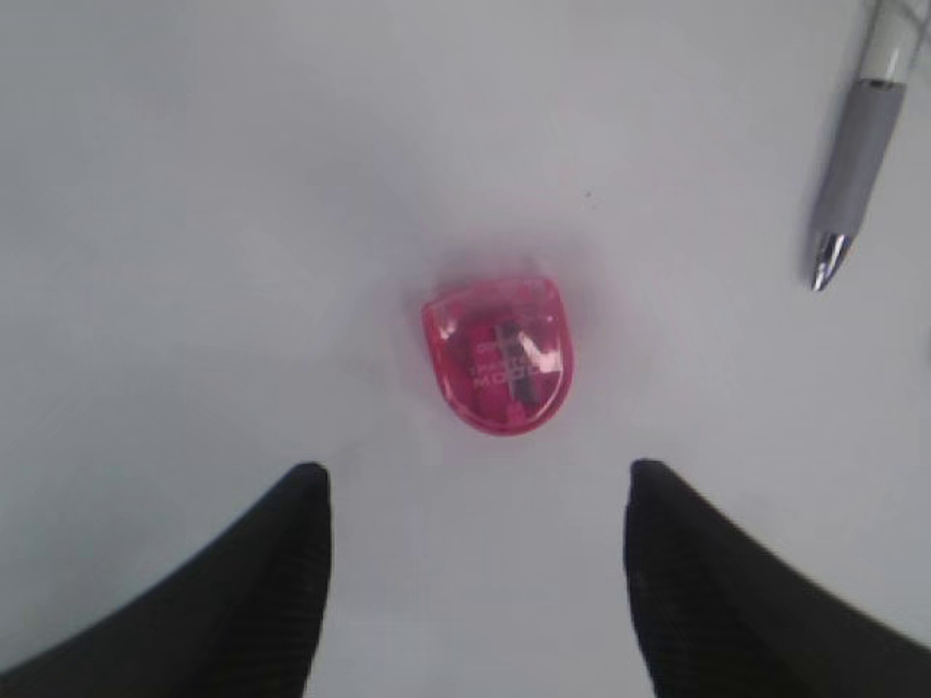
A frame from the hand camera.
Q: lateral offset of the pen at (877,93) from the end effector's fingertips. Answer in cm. Right: 10.1 cm.
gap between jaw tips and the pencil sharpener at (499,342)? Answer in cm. 6.9 cm.
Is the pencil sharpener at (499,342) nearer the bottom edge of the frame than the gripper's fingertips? No.
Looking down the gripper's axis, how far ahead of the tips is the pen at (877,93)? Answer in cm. 9.1 cm.
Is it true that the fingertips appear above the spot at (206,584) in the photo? Yes.
